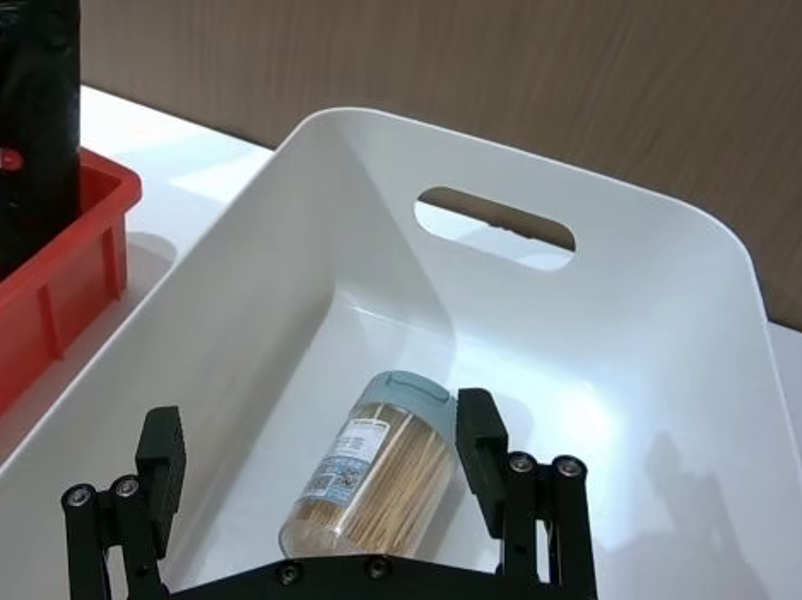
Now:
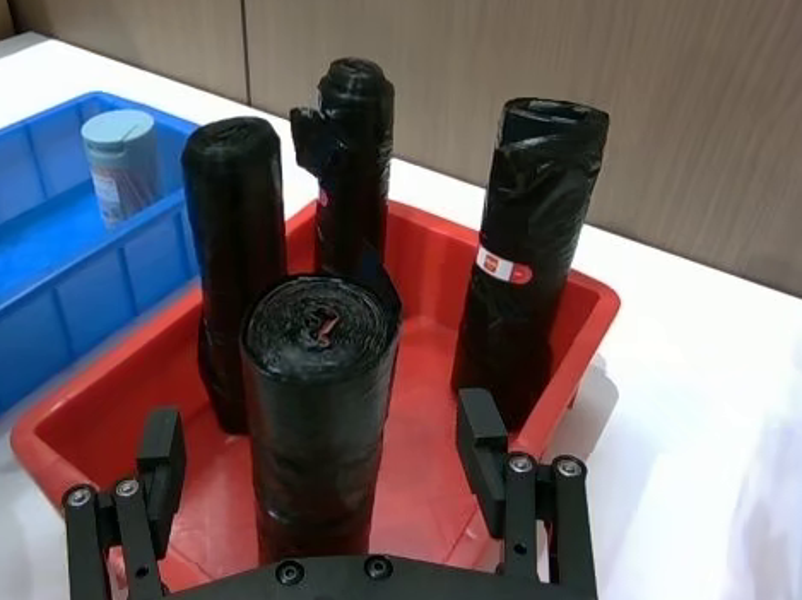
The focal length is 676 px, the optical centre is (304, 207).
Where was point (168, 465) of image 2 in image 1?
on the gripper
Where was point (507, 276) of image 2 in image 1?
out of view
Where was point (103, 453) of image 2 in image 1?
out of view
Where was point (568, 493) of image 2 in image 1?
on the gripper
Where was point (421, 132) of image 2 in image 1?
hidden
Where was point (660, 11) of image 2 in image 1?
out of view
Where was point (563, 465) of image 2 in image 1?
on the gripper
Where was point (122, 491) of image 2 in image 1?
on the gripper
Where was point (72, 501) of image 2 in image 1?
on the gripper
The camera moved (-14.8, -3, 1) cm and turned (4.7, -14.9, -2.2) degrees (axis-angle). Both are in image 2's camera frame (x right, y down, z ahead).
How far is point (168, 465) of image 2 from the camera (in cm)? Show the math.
Match in image 1: it moves with the camera, so can't triangulate
Estimated depth ≈ 14.5 cm
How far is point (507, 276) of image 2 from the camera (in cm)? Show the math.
Match in image 1: out of view, so can't triangulate
Estimated depth ≈ 31.3 cm
